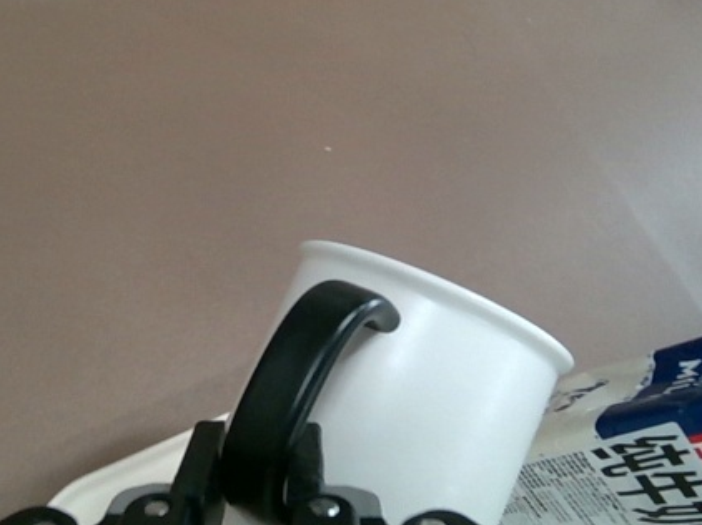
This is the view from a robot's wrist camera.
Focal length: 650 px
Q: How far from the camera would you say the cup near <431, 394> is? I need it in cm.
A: 16.6 cm
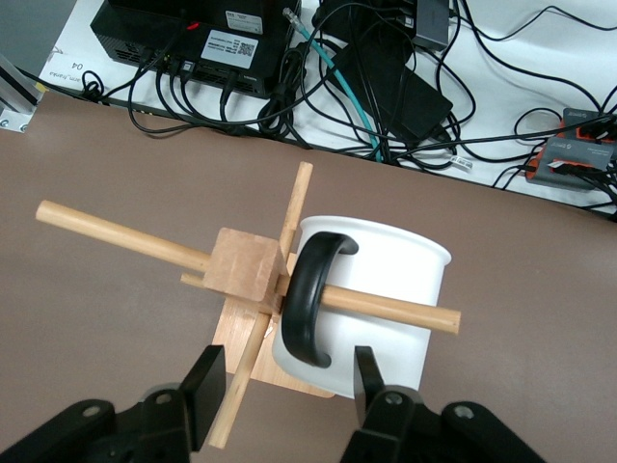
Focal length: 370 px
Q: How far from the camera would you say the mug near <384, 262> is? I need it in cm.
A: 19.0 cm
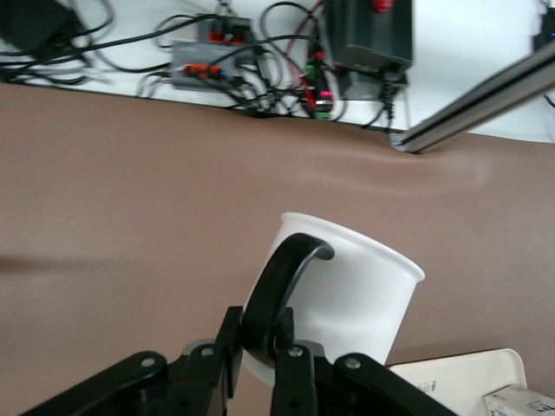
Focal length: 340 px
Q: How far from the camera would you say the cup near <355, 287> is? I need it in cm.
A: 16.4 cm
